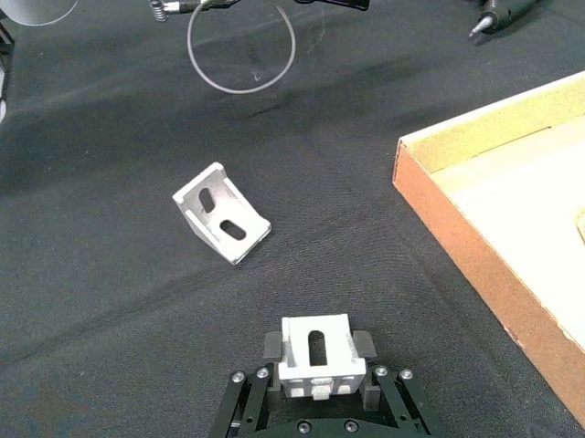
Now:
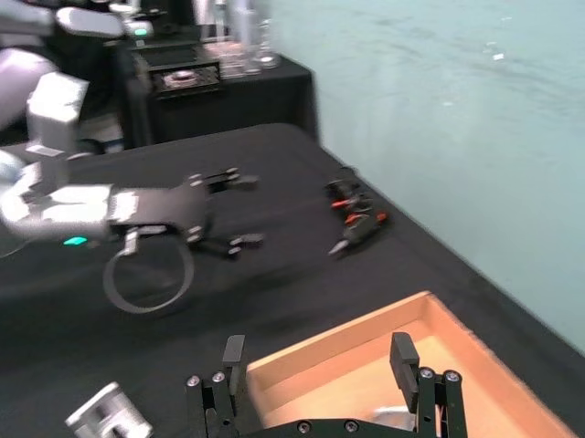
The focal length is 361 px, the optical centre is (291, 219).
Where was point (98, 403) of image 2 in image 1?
[201, 186]
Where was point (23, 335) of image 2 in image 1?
[94, 138]
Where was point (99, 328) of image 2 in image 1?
[181, 128]
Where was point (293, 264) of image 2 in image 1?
[418, 52]
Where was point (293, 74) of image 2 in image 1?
out of view
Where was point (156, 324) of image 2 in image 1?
[251, 121]
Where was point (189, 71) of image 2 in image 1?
out of view
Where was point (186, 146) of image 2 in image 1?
out of view
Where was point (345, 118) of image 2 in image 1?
out of view
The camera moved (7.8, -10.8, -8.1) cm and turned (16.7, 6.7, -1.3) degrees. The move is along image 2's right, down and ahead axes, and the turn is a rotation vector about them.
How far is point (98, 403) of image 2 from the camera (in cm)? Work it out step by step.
Match in image 1: (201, 186)
Lens distortion: small
Without the rotation = (201, 186) rotated by (-16.7, -6.7, 1.3) degrees = (152, 290)
Parallax in y = 290 - 403 = -113 px
Pixels from centre = 290 - 219 = 71 px
Depth = (focal length × move down - pixels from centre × move ahead) / parallax = (361 × (-10.8) - 71 × (-8.1)) / (-113) = (-3898.8 - (-575.1)) / (-113) = -3323.7 / (-113) = 29.4 cm
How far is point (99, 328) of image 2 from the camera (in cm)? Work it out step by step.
Match in image 1: (181, 128)
Lens distortion: small
Without the rotation = (181, 128) rotated by (-16.7, -6.7, 1.3) degrees = (138, 231)
Parallax in y = 231 - 328 = -97 px
Pixels from centre = 231 - 219 = 12 px
Depth = (focal length × move down - pixels from centre × move ahead) / parallax = (361 × (-10.8) - 12 × (-8.1)) / (-97) = (-3898.8 - (-97.2)) / (-97) = -3801.6 / (-97) = 39.2 cm
